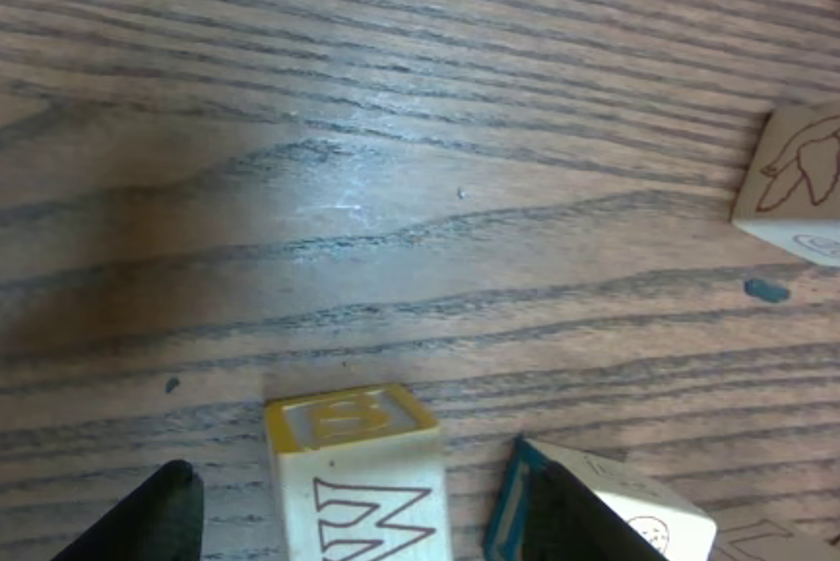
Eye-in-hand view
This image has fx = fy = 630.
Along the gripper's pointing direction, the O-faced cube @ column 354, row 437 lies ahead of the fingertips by 0.016 meters.
